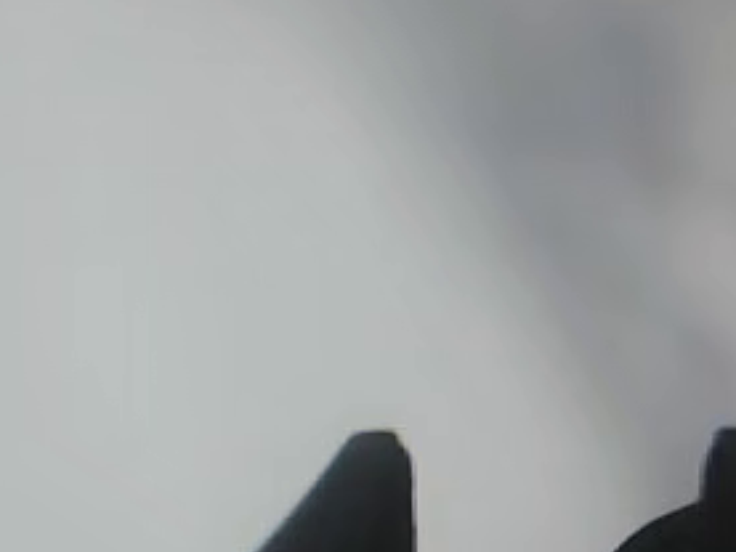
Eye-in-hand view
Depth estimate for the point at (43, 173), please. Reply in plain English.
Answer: That's 43.6 cm.
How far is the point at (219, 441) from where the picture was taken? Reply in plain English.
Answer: Around 43.7 cm.
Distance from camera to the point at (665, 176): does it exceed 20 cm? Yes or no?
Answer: yes
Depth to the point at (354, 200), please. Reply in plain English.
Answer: Somewhere near 44.6 cm.
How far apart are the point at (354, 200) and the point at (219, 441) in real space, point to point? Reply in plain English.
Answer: I get 9.0 cm.
